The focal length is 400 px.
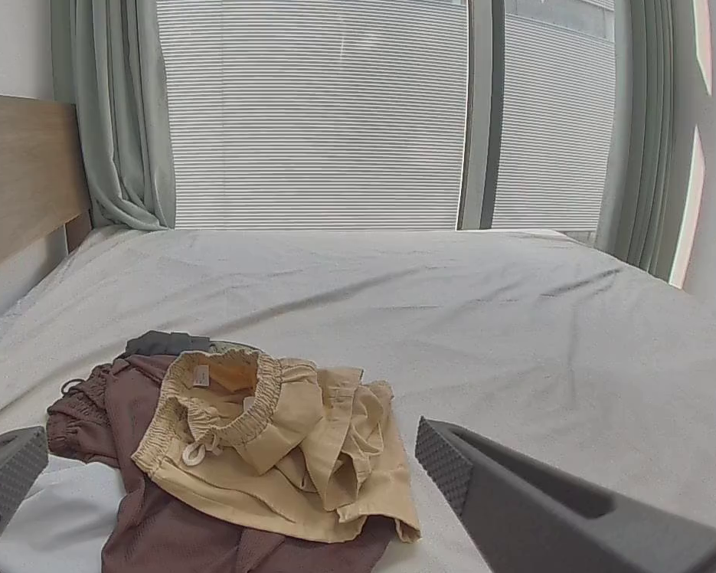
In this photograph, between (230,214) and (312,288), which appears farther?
(230,214)

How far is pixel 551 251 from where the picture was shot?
59.38 inches

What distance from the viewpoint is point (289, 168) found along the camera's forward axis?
153.1 centimetres

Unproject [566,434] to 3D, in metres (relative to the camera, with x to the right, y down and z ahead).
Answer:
(0.321, 0.221, 0.589)

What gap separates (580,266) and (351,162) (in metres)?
0.939

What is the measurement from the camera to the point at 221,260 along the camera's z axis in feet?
3.552

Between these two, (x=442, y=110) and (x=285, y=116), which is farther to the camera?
(x=442, y=110)

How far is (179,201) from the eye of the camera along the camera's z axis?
4.668ft

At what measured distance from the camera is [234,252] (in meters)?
1.166

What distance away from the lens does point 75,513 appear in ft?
0.943

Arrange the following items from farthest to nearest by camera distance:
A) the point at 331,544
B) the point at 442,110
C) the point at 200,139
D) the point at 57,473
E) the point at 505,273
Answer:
1. the point at 442,110
2. the point at 200,139
3. the point at 505,273
4. the point at 331,544
5. the point at 57,473

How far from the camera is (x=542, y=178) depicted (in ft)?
5.925

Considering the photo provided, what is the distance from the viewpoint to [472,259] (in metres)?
1.344

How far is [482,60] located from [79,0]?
157.7 centimetres

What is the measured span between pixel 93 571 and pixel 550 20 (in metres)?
2.226

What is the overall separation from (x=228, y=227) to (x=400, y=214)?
29.34 inches

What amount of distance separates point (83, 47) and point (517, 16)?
1739 millimetres

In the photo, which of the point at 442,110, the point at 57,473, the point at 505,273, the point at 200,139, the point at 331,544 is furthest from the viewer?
the point at 442,110

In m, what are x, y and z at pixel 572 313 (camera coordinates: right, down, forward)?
(0.533, 0.075, 0.988)

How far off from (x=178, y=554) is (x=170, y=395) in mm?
199

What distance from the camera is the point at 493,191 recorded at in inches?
68.39

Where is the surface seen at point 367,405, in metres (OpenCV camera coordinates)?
(0.017, 0.156, 0.533)

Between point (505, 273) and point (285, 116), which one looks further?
point (285, 116)
